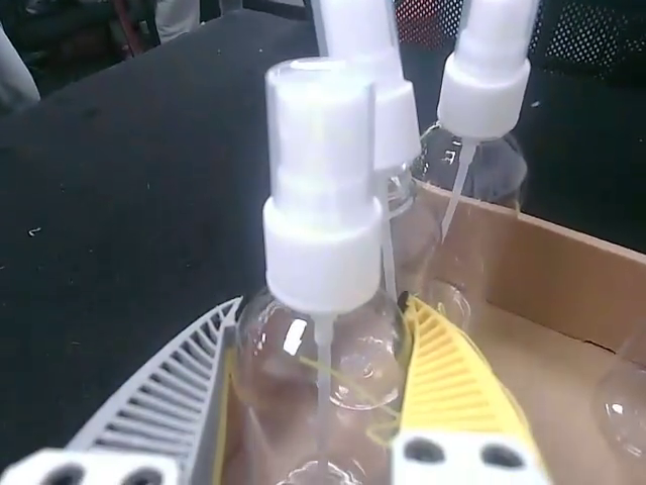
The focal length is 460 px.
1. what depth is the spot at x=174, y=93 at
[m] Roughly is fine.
Approx. 0.41 m.
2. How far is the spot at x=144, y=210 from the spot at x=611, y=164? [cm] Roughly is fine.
Approx. 31 cm.
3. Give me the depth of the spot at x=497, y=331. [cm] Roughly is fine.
Approx. 21 cm.
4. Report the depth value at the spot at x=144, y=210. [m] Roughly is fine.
Approx. 0.29 m.
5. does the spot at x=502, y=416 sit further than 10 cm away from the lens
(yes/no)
No.
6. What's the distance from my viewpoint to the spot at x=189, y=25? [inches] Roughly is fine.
Approx. 69 in.
